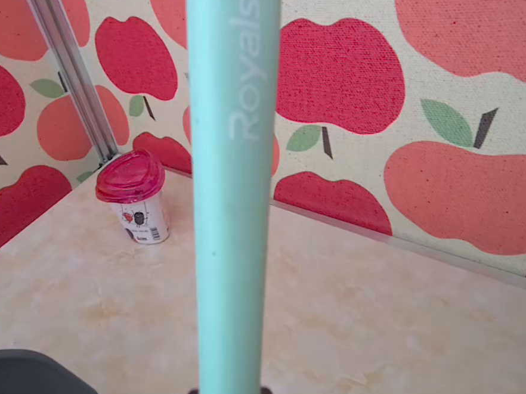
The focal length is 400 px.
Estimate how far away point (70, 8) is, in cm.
68.8
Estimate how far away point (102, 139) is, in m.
0.840
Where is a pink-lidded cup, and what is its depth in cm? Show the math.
Location: (132, 180)
Endpoints: (100, 200), (160, 195)
Size in the image = √((160 - 100)² + (200 - 195)²) = 60 px
Real size ≈ 8.3 cm
Depth = focal length × real size / size in the image = 400 × 8.3 / 60 = 55.3 cm
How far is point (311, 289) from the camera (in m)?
0.483
